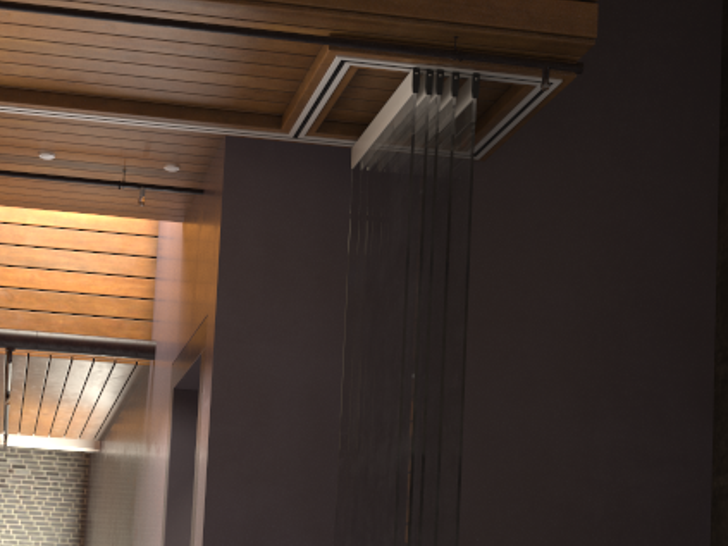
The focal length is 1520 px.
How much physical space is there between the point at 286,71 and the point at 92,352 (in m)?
3.57

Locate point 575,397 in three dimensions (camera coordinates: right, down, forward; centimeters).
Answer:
(93, 55, 683)

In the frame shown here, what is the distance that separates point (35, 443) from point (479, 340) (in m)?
7.94

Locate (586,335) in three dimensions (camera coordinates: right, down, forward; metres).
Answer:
(0.98, 0.28, 6.90)

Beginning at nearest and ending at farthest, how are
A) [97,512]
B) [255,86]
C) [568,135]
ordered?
[255,86] → [568,135] → [97,512]

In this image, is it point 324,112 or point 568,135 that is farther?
point 568,135

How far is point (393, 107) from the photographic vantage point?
19.4 feet

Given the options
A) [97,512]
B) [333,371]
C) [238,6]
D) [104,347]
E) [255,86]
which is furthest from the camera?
[97,512]

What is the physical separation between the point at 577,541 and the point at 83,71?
2.90 m

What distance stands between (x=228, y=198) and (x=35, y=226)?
10.4 ft

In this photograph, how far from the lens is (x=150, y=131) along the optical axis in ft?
22.0

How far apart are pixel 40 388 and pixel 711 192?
521 centimetres

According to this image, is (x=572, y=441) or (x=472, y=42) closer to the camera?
(x=472, y=42)

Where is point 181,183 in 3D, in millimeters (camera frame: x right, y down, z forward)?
(-887, -433, 7458)

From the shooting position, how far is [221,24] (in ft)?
17.7

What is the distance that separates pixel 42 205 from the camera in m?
7.93

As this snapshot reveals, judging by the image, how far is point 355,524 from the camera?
5.88 m

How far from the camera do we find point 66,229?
31.1ft

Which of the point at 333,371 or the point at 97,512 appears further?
the point at 97,512

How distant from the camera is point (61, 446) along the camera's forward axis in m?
13.9

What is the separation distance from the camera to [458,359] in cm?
554

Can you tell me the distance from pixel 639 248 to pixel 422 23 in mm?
2010

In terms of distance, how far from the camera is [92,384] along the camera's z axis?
405 inches
